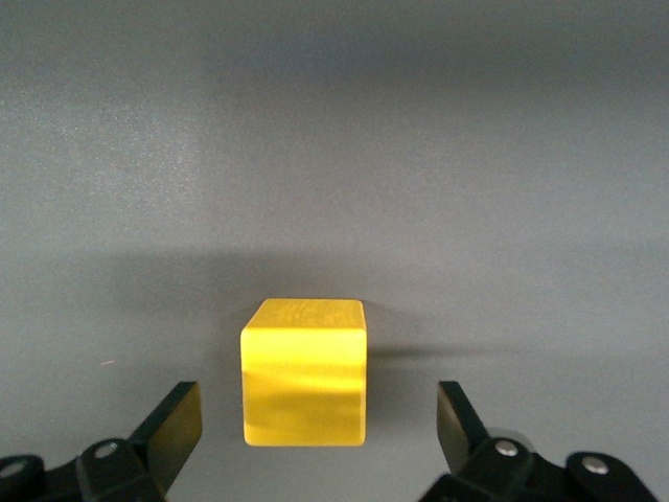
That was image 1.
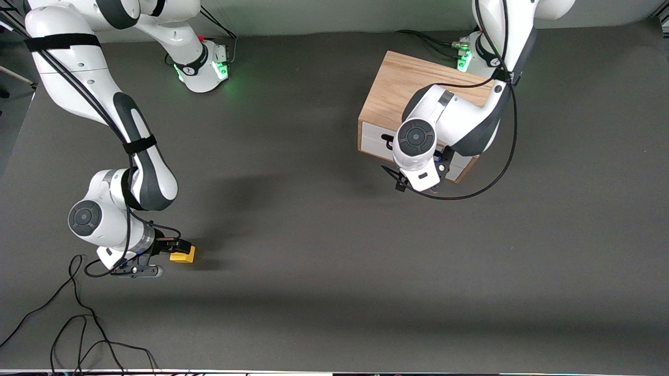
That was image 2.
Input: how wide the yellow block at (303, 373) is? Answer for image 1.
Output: approximately 47 mm
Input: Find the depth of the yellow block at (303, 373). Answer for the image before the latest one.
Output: approximately 152 mm
